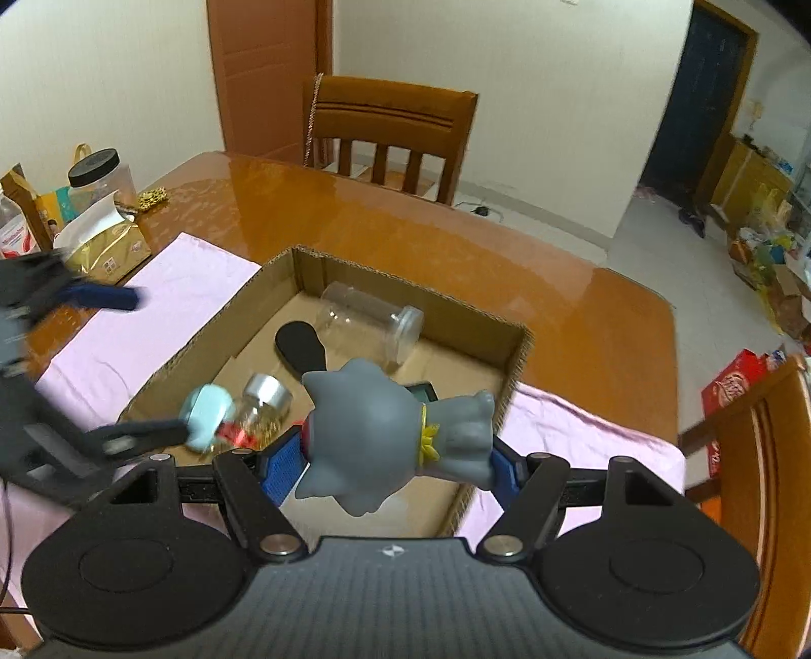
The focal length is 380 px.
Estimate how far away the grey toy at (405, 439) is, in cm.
12.1
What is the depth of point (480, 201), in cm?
201.1
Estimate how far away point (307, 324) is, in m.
0.358
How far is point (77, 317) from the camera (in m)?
0.383
